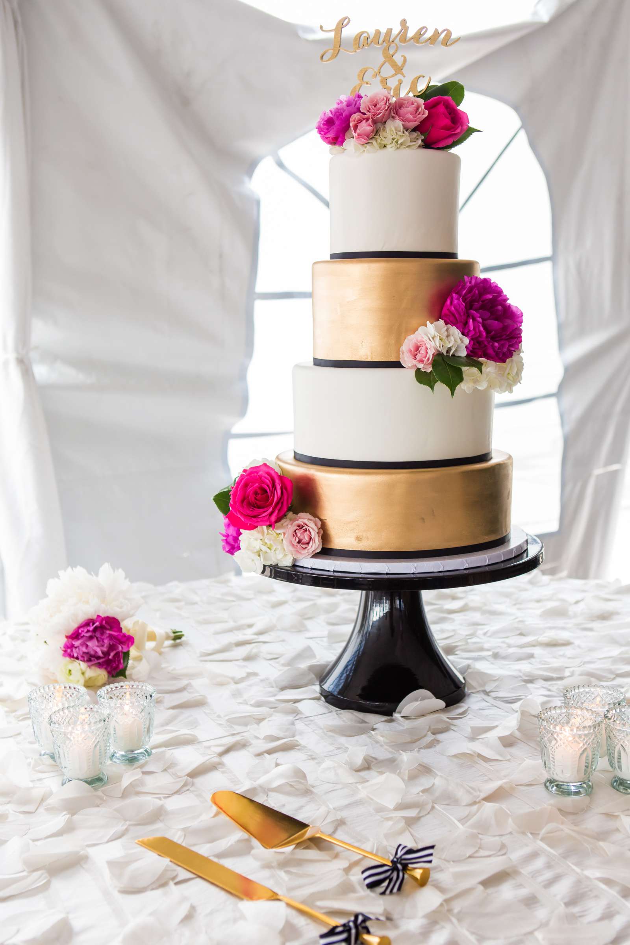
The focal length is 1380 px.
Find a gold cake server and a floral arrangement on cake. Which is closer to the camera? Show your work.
Gold cake server: at (290, 829), depth ~ 139.5 cm
Floral arrangement on cake: at (398, 120), depth ~ 171.5 cm
Compare the depths: 139.5 < 171.5
Closer: gold cake server
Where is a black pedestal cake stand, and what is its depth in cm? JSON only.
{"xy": [397, 631], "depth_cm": 176.0}
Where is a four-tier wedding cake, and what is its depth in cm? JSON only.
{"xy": [389, 362], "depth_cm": 171.2}
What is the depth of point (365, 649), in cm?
175.4
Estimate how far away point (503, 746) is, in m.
1.574
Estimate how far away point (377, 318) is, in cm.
170.9
